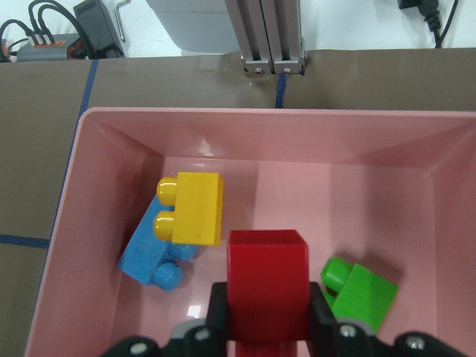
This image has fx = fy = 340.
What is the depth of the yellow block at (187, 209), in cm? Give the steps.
True span ≈ 6.2 cm
Edge pixels: (186, 243), (190, 172)
Apparent span = √((190 - 186)² + (243 - 172)²) = 71 px
Depth = focal length × true span / apparent span = 340 × 6.2 / 71 = 29.7 cm
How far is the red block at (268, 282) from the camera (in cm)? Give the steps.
True span ≈ 4.4 cm
Edge pixels: (268, 230), (268, 341)
Apparent span = 341 - 230 = 111 px
Depth = focal length × true span / apparent span = 340 × 4.4 / 111 = 13.5 cm
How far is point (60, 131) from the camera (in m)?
0.429
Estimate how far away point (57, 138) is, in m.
0.427
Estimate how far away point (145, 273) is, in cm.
32.2
